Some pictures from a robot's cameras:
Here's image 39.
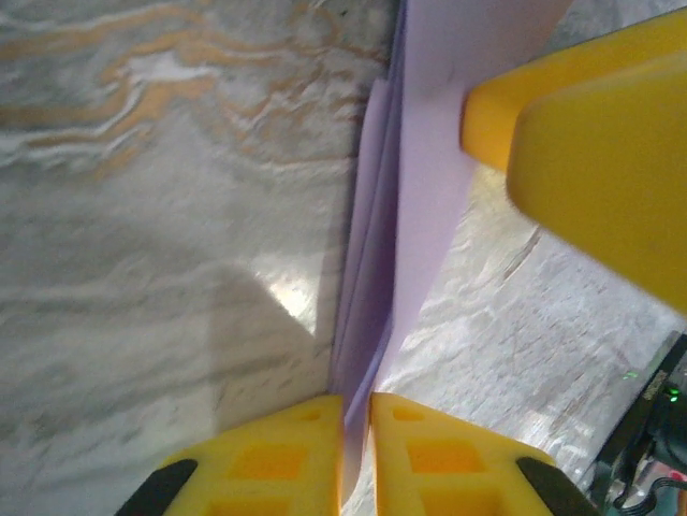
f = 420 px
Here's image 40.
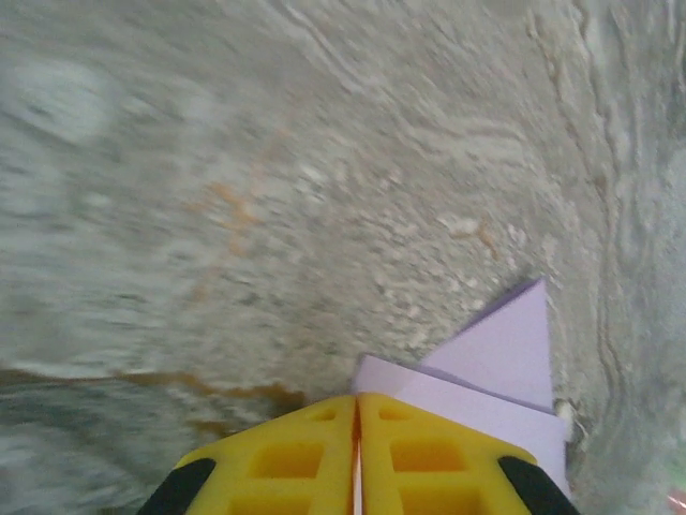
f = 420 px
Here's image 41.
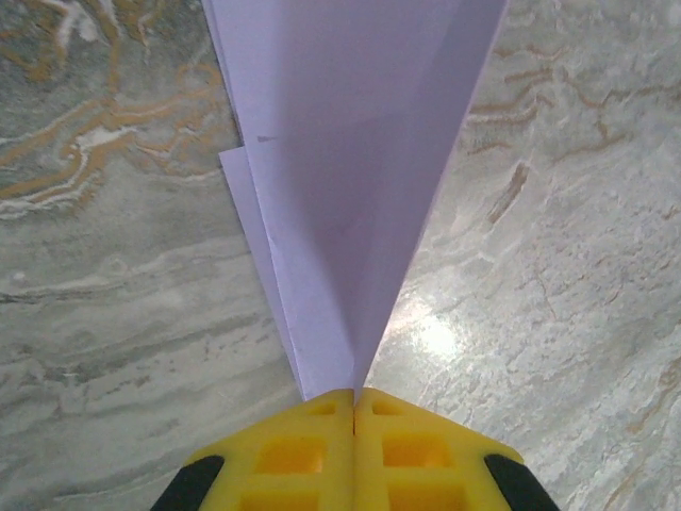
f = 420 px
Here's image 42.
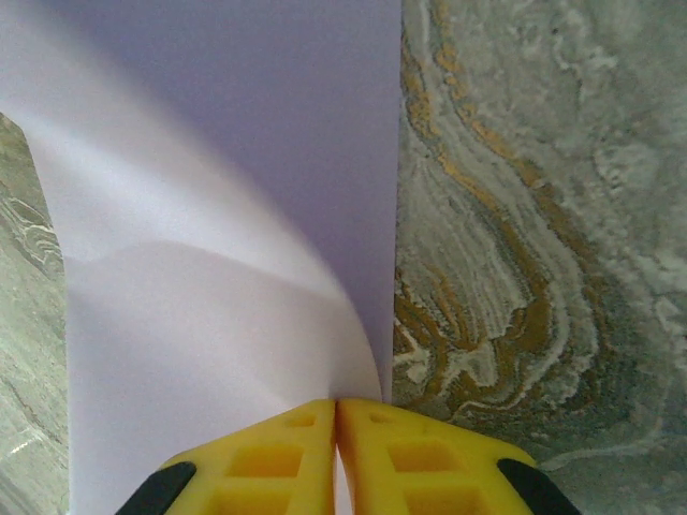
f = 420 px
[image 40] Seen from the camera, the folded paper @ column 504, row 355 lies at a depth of 4.9 inches.
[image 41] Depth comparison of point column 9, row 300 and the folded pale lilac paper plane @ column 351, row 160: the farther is the folded pale lilac paper plane @ column 351, row 160.
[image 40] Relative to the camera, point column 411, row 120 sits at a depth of 3.5 inches.
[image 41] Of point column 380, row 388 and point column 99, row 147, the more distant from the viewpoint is point column 380, row 388.
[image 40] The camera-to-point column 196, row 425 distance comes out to 2.9 inches.
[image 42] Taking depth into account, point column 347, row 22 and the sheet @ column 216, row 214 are 1.8 inches apart.
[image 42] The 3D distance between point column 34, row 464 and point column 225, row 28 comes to 9.0 inches.
